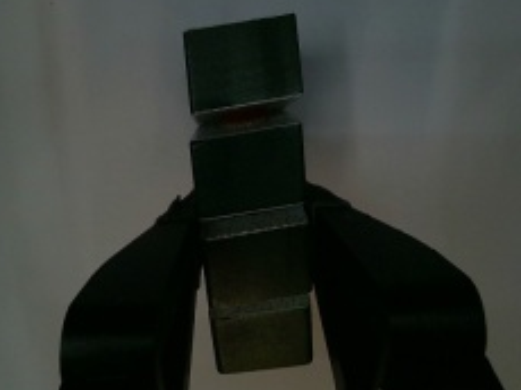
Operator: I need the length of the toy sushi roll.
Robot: 1.3 inches
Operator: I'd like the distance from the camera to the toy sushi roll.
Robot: 4.2 inches
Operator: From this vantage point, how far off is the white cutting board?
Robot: 6.9 inches
